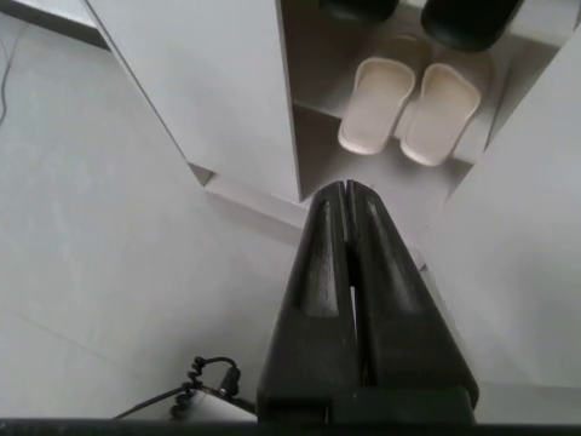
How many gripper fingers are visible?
Two gripper fingers are visible.
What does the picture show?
A wrist camera looks past a black gripper at an open white cabinet holding pale and dark footwear, with a light floor and a coiled black cable to the left.
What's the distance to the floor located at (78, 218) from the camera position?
approximately 104.6 cm
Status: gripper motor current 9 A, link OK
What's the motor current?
The gripper motor current is 9 A.
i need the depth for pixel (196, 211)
approximately 101.0 cm
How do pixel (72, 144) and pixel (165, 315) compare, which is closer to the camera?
pixel (165, 315)
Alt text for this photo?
A black gripper points toward an open white cabinet with slippers on its shelves.
